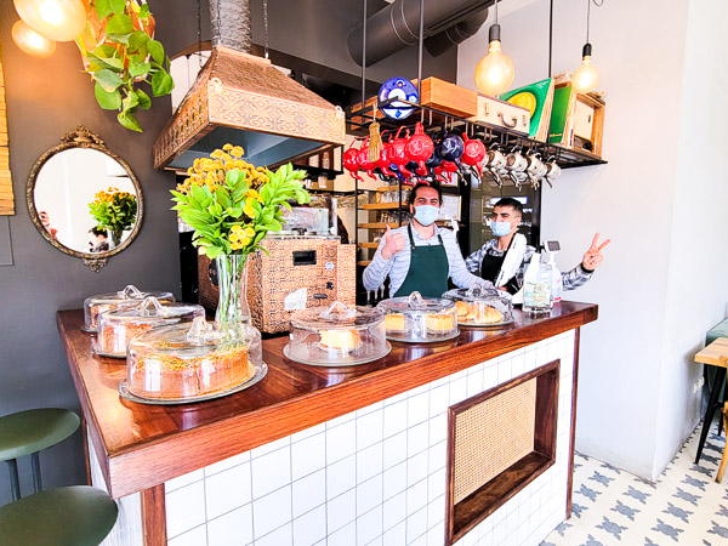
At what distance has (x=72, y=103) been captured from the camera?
200 centimetres

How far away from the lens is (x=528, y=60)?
10.3 feet

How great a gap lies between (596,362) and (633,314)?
18.1 inches

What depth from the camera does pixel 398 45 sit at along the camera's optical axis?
260 centimetres

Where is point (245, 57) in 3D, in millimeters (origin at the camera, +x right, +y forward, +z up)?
(-439, 1529, 811)

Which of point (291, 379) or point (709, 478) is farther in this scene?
point (709, 478)

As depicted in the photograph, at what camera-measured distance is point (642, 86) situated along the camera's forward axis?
253cm

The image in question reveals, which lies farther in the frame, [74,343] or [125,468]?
[74,343]

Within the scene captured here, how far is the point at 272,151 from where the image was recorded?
1.97m

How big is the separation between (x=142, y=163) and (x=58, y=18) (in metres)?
0.95

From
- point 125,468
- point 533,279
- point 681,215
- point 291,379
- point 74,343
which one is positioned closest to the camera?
point 125,468

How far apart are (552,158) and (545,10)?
133 centimetres

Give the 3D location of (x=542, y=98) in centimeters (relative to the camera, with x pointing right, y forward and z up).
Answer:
(103, 222, 99)

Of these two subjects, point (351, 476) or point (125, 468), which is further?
point (351, 476)

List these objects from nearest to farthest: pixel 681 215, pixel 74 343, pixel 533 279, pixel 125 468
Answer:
pixel 125 468 < pixel 74 343 < pixel 533 279 < pixel 681 215

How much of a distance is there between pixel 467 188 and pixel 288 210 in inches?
114

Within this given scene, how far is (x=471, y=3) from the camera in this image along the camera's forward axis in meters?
2.13

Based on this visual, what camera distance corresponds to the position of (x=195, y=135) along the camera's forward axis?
1.42 meters

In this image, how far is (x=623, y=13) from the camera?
8.55 feet

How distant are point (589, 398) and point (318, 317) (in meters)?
2.63

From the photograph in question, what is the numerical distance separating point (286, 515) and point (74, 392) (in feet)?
5.32

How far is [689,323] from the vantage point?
290 centimetres

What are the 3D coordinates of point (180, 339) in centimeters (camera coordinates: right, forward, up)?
(-44, 99, -16)
